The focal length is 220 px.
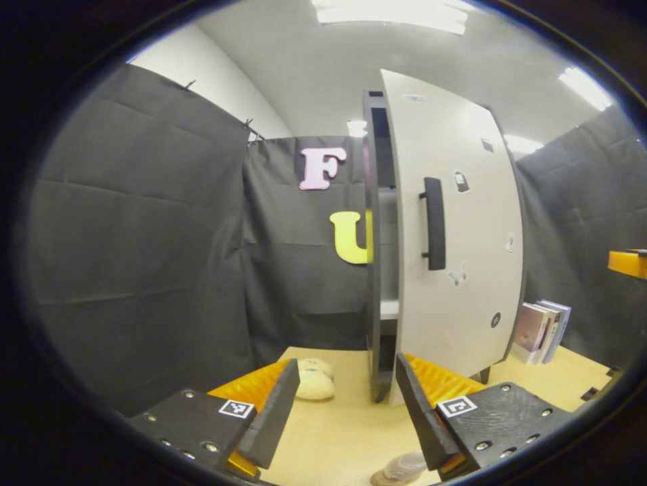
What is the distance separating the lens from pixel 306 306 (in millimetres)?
1060

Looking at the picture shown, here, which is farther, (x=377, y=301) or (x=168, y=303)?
(x=168, y=303)

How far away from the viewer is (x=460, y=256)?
28.7 cm

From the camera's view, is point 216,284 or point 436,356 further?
point 216,284

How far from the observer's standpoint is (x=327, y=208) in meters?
1.225

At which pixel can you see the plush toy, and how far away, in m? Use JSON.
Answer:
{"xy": [313, 379], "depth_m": 0.510}

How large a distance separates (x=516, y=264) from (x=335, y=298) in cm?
86.0

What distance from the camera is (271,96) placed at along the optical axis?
2.173 m

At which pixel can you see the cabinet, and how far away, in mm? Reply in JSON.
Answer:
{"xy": [375, 270], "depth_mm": 447}

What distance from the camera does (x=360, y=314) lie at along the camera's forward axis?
1.034 m

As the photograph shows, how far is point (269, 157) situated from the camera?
131.4 centimetres

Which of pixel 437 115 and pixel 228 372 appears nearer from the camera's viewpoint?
pixel 437 115

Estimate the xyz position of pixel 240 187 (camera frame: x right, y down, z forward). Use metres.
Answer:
(-0.500, -0.377, 1.190)

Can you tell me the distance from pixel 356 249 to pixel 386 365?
2.498 ft

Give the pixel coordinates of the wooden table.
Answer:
(341, 432)

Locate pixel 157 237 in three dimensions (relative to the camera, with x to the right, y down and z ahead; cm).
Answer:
(-64.4, -2.7, 64.9)

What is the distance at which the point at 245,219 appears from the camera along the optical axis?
45.99 inches

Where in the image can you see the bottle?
(400,467)

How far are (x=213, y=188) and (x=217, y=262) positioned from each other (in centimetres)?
42.9

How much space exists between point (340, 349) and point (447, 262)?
96.4 cm

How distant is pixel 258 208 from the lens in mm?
1175
